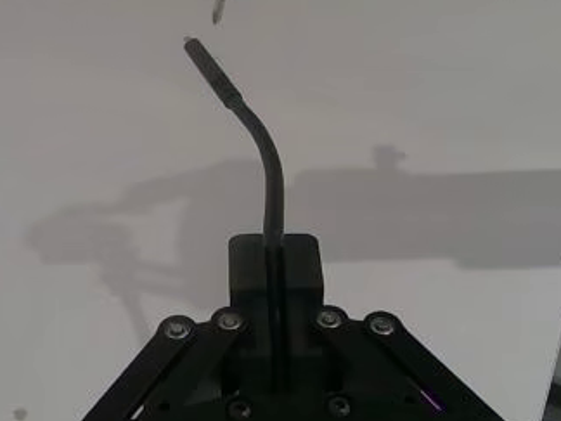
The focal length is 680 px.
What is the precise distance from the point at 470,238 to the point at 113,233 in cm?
16.9

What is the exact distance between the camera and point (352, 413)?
0.365 feet

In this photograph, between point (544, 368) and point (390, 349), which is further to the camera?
point (544, 368)

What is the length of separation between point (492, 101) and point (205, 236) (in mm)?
187

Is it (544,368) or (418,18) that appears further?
(418,18)

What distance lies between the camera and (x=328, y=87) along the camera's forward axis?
1.377 feet

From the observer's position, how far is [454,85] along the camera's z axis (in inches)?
16.17

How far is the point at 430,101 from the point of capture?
40.0cm

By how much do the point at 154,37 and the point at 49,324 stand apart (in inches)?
10.40

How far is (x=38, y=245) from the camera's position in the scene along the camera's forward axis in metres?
0.330

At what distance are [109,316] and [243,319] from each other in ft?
0.520

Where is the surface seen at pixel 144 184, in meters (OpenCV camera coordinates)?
(-0.072, -0.014, 0.360)

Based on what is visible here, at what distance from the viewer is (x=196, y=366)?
0.452 ft

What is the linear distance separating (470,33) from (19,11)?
35.0 cm

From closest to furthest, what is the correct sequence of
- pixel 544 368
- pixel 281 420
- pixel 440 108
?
pixel 281 420 < pixel 544 368 < pixel 440 108

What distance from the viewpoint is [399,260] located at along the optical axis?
0.306 meters

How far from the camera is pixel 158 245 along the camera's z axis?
324 mm

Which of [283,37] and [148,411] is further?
[283,37]

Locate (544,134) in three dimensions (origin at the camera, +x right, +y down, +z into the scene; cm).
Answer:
(14.1, -4.1, 36.9)

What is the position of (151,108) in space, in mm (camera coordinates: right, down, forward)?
(-79, -63, 416)

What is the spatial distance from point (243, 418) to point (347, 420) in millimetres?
17

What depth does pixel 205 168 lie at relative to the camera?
0.367 m

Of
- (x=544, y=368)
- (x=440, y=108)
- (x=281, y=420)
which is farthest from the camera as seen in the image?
(x=440, y=108)
